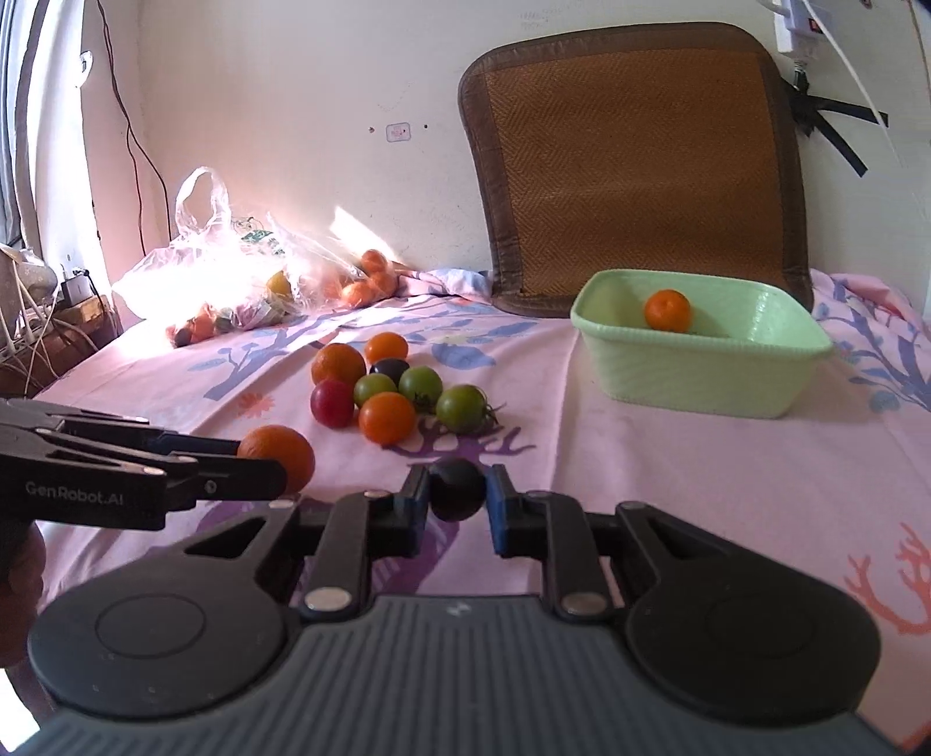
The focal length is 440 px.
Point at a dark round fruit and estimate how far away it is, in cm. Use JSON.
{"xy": [457, 484], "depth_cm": 13.9}
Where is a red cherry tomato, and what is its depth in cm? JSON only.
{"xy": [331, 400], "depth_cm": 26.4}
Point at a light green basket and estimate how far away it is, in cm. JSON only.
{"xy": [751, 353], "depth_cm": 19.5}
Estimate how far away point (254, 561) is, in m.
0.064
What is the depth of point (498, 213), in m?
0.498
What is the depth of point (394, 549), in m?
0.093
